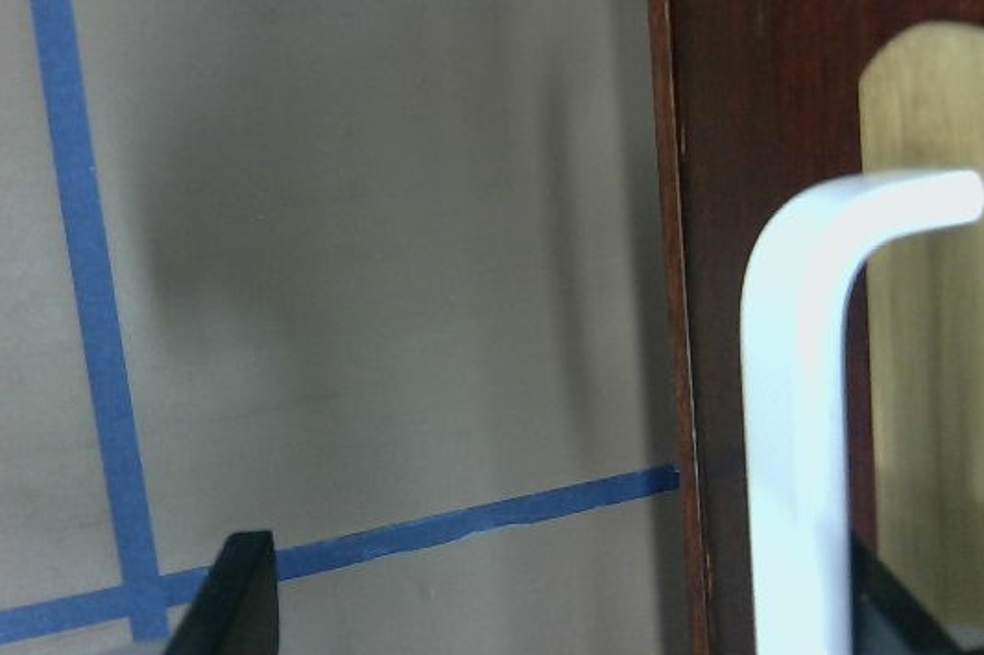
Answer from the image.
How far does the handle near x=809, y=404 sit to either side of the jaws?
Right by 4.2 centimetres.
